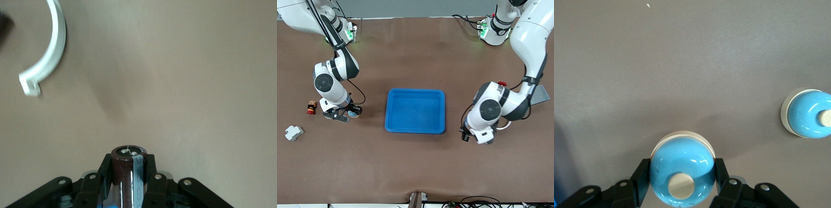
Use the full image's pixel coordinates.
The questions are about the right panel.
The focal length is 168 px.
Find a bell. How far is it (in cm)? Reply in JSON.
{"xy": [681, 174], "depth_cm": 11.9}
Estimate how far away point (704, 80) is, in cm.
21.7
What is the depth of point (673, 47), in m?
0.212
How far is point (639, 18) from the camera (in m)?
0.207
